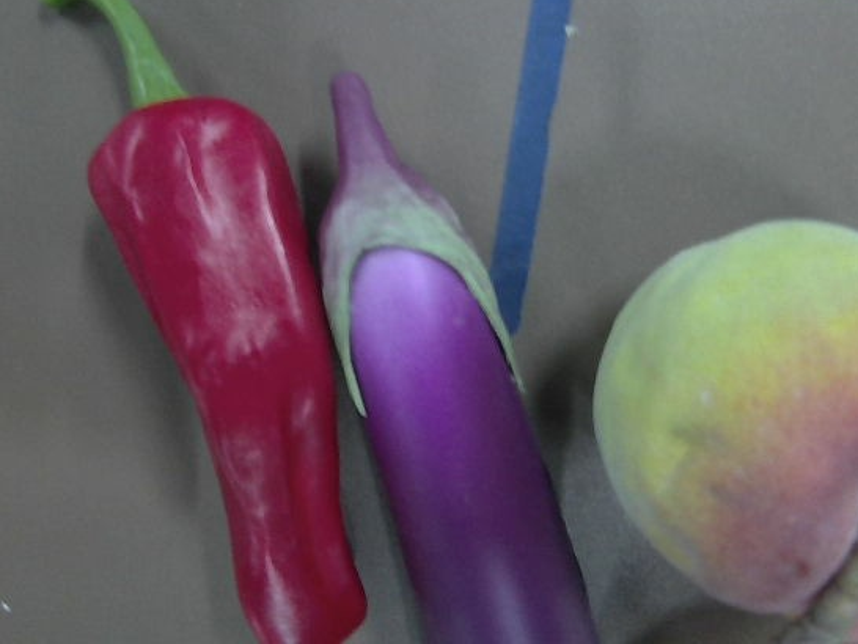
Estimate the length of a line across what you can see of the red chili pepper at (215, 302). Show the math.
Physical span ≈ 3.5 cm
Edge pixels: (158, 324), (311, 268)
Span in the image = sqrt((311 - 158)^2 + (324 - 268)^2) = 163 px
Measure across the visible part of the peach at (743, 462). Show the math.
Physical span ≈ 6.9 cm
Edge pixels: (743, 230), (743, 607)
Span in the image = 607 - 230 = 377 px
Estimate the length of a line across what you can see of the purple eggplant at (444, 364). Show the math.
Physical span ≈ 3.7 cm
Edge pixels: (350, 393), (511, 345)
Span in the image = sqrt((511 - 350)^2 + (393 - 345)^2) = 168 px
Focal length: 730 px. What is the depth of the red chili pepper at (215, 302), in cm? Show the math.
Distance = focal length * physical span / span in the image = 730 * 3.5 / 163 = 15.7 cm
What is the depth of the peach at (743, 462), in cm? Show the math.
Distance = focal length * physical span / span in the image = 730 * 6.9 / 377 = 13.4 cm
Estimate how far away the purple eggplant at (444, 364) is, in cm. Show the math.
Distance = focal length * physical span / span in the image = 730 * 3.7 / 168 = 16.1 cm
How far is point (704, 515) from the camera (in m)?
0.125
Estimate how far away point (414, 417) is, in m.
0.150
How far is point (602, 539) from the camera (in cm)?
18.9
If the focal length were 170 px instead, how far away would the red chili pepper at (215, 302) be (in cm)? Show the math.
Distance = focal length * physical span / span in the image = 170 * 3.5 / 163 = 3.7 cm
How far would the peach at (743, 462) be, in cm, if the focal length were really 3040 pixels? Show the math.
Distance = focal length * physical span / span in the image = 3040 * 6.9 / 377 = 55.6 cm
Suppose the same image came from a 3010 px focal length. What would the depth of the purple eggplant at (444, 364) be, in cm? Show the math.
Distance = focal length * physical span / span in the image = 3010 * 3.7 / 168 = 66.3 cm
